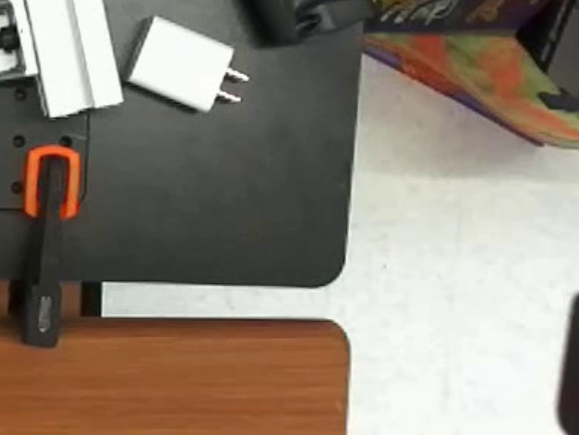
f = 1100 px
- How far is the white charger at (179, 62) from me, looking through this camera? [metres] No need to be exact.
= 0.59
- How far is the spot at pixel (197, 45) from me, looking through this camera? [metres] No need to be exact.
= 0.59
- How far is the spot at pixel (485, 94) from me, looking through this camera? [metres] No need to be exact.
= 1.24
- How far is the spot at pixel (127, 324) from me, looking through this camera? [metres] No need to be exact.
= 0.61
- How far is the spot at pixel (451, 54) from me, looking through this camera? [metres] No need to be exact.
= 1.20
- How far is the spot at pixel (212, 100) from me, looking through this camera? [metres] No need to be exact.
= 0.60
